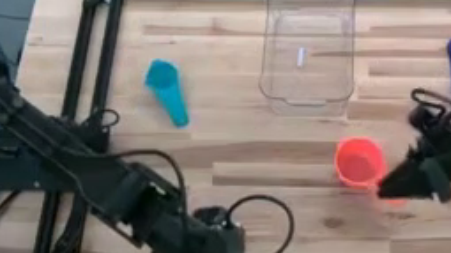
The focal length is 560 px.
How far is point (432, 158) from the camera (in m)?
0.721
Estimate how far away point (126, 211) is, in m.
0.659
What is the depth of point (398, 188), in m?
0.784
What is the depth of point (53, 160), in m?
0.648
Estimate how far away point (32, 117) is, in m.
0.648
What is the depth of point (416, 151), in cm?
84.3
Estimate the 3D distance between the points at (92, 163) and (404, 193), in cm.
40.8
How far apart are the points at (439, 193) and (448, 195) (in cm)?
1.1
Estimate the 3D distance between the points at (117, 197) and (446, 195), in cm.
40.2
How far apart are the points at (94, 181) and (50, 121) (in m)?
0.087
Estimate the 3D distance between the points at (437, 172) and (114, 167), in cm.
39.7
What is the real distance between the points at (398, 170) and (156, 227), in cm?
36.1
